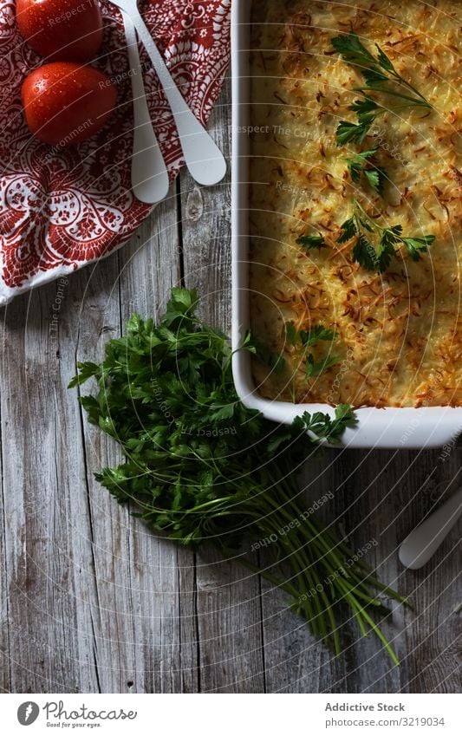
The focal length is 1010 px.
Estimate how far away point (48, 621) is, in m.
0.767
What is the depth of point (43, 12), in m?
0.716
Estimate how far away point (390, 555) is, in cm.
74.1
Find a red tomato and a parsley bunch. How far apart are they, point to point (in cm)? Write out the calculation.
Red tomato: pixel (67, 101), depth ≈ 71.4 cm
Parsley bunch: pixel (221, 463), depth ≈ 70.9 cm
Difference in the image plane ≈ 27.9 cm
Depth difference = 71.4 − 70.9 = 0.5 cm
Total distance = √(difference in the image plane² + depth difference²) = √(27.9² + 0.5²) = 27.9 cm
